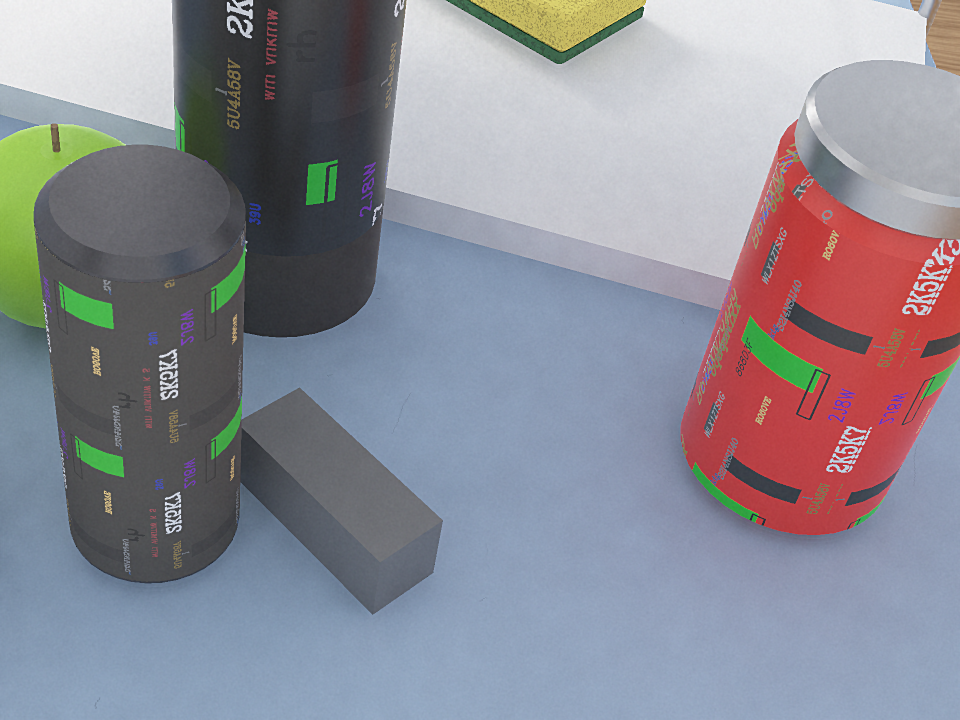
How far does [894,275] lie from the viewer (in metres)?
0.39

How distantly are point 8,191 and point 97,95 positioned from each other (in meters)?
0.13

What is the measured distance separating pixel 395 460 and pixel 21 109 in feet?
0.77

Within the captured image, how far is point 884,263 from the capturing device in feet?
1.28

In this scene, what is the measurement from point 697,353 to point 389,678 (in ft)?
0.63

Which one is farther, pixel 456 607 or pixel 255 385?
pixel 255 385

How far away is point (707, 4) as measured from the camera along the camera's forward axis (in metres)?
0.70

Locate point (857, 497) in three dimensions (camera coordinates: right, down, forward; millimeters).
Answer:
(126, 46, 465)

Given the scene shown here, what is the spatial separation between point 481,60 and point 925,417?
280mm

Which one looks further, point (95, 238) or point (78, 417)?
point (78, 417)

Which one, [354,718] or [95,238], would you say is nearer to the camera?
[95,238]

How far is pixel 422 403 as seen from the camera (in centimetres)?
50.2

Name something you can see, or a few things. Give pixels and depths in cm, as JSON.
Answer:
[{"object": "block", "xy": [338, 500], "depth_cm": 43.1}]

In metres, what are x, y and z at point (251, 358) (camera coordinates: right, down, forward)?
(-0.083, -0.001, 0.506)

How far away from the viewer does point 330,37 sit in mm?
428

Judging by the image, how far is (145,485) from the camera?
15.53 inches

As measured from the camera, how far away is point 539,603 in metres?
0.45

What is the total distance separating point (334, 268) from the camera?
501 mm
